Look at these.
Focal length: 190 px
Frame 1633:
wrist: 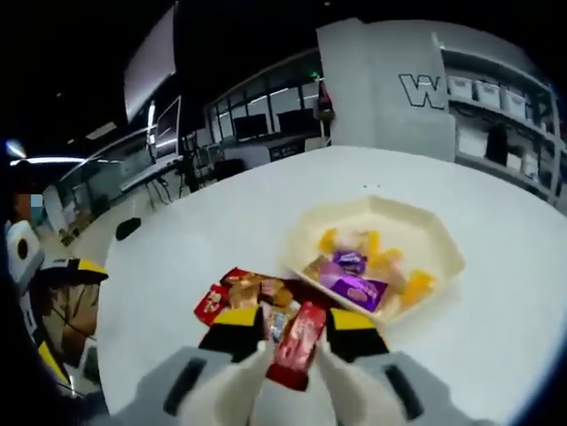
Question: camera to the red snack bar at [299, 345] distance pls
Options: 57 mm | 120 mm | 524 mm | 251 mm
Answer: 120 mm

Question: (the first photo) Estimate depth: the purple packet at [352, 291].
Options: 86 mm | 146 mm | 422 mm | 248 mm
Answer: 146 mm

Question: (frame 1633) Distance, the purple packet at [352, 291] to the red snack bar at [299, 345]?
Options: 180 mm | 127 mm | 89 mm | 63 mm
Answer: 63 mm

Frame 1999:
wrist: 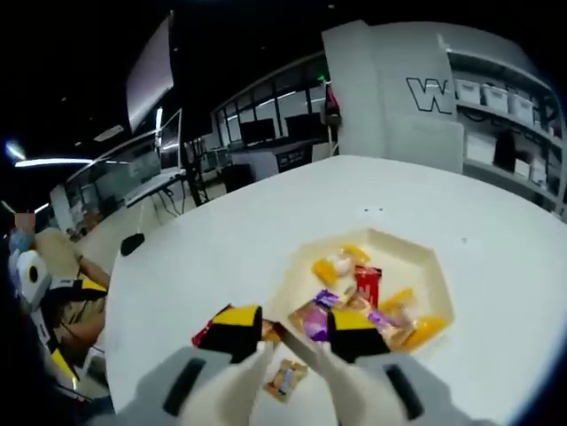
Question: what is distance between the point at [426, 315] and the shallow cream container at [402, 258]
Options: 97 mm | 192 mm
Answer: 97 mm

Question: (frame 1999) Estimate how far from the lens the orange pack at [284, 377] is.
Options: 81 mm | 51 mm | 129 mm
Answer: 129 mm

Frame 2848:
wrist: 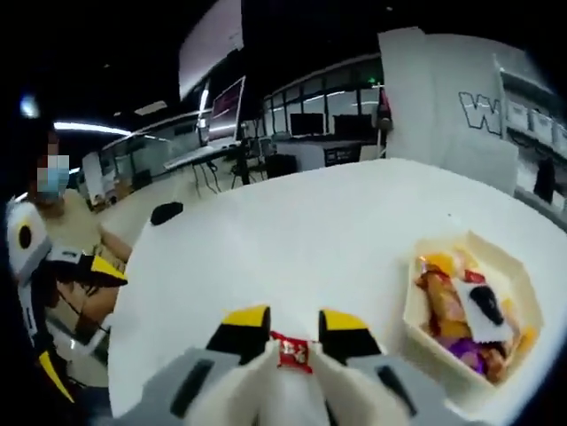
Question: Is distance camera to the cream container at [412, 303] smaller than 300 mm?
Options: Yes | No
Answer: Yes

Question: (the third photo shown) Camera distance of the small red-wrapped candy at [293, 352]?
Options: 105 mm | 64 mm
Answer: 105 mm

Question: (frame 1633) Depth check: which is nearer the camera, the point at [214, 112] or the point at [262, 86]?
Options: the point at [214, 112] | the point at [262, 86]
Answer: the point at [262, 86]

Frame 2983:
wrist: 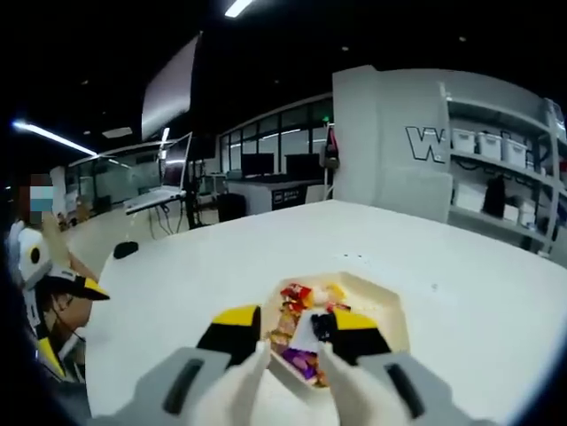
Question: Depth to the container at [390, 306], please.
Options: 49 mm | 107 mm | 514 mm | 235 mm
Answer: 235 mm

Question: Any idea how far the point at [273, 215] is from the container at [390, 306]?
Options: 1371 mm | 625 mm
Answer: 625 mm

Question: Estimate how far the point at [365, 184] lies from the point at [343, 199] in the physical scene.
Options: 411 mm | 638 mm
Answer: 411 mm

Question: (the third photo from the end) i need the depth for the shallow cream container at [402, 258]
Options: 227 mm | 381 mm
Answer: 227 mm

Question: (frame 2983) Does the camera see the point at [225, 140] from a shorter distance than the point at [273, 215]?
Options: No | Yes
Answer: No

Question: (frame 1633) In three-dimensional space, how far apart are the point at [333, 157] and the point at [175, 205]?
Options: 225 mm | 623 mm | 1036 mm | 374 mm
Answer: 623 mm

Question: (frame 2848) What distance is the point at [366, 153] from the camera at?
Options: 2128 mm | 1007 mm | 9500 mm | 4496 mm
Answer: 2128 mm

